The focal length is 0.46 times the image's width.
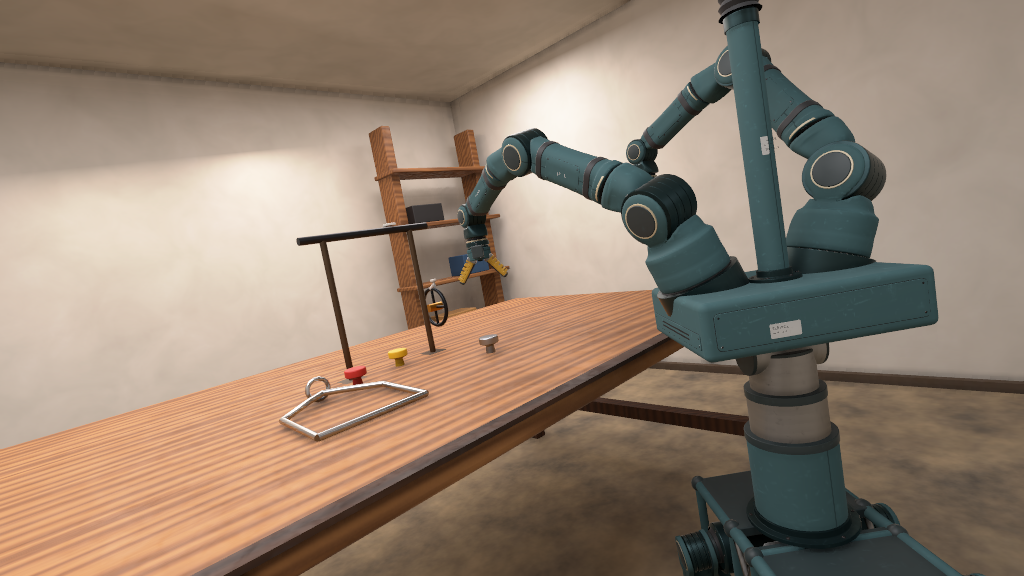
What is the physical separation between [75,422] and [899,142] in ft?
15.803

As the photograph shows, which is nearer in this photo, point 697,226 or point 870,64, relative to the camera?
point 697,226

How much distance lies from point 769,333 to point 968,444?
1.965 meters

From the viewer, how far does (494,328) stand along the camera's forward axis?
1.921m

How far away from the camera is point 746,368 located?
0.936 m

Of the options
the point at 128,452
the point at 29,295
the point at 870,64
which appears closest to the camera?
the point at 128,452

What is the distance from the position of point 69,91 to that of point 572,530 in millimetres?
3724

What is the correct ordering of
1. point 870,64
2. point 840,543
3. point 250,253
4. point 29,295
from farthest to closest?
point 250,253, point 29,295, point 870,64, point 840,543

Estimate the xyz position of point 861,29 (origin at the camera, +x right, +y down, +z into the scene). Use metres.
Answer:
(1.817, -1.344, 2.526)

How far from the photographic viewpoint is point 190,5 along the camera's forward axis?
2.515 metres

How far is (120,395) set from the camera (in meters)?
2.991

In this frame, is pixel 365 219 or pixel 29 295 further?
pixel 365 219

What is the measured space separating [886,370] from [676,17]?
2496mm

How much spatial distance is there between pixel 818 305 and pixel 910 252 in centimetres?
240.5

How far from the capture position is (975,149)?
7.593 ft

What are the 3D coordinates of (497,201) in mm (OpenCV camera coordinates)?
(-140, -833, 4679)

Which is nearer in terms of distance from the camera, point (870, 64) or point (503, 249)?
point (870, 64)

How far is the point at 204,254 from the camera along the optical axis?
131.63 inches

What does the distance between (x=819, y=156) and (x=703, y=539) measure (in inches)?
32.66

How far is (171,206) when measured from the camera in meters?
3.229

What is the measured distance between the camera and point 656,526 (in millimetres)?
1823

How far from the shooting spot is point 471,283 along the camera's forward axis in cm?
494.8

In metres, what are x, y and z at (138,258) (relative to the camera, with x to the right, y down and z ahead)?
(-2.377, -0.188, 3.092)
